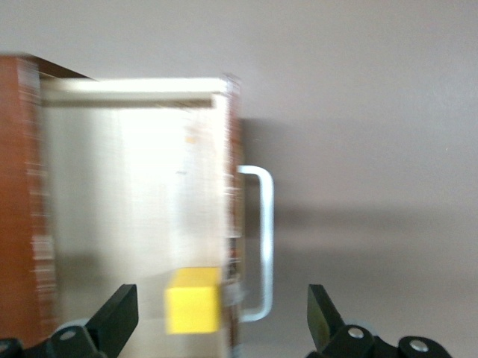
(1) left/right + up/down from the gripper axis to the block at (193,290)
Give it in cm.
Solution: left 3.7 and down 5.5
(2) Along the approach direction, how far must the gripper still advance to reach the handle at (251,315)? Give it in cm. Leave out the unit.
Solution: 27.6
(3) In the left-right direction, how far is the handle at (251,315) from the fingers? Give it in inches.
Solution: right 1.0
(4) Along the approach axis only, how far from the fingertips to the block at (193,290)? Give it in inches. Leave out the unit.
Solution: 4.6
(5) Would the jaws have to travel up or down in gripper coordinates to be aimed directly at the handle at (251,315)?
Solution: down
